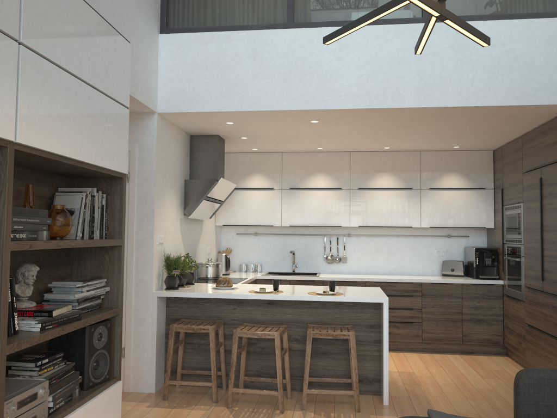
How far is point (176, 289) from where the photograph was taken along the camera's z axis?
428 centimetres

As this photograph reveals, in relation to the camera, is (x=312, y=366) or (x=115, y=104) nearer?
(x=115, y=104)

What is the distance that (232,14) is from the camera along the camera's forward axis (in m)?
4.22

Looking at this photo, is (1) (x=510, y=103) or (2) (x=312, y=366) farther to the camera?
(2) (x=312, y=366)

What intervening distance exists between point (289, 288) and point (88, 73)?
9.05ft

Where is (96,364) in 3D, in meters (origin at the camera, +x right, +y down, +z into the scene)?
(-0.99, 0.84, 2.61)

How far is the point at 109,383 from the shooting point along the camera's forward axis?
8.68 ft

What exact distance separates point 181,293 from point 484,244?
4.00 metres

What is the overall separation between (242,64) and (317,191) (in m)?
2.34

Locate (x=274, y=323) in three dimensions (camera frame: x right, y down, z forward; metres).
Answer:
(-0.04, 1.00, 4.21)

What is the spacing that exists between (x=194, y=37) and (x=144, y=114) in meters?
0.80

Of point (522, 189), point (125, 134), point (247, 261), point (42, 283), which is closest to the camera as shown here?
point (42, 283)

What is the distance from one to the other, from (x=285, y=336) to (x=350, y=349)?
0.55 meters

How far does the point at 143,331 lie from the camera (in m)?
4.12

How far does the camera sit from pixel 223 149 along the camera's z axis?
17.6 ft

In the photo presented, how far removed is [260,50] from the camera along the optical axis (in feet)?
13.5

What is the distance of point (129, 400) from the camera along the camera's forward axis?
389cm

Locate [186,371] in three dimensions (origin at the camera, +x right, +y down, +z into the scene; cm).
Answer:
(-80, 142, 422)

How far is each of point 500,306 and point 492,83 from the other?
2.79 metres

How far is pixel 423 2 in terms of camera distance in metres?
1.31

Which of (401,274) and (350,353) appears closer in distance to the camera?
(350,353)

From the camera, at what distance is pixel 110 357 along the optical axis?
2.70 meters

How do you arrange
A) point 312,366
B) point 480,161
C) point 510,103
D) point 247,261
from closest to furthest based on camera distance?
1. point 510,103
2. point 312,366
3. point 480,161
4. point 247,261
